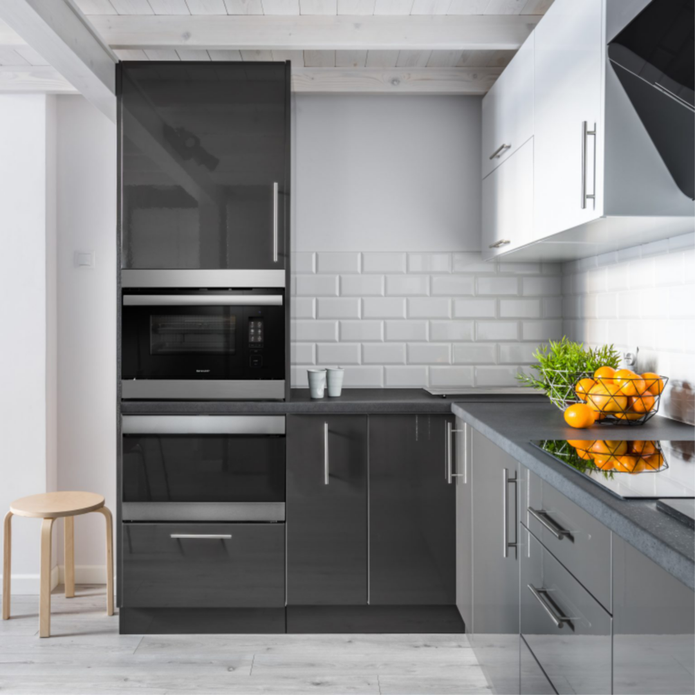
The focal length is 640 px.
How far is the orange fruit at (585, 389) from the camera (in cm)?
208.4
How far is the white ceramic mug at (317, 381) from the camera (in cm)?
270.3
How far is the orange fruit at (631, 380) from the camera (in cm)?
196.6
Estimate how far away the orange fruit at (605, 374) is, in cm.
201.8
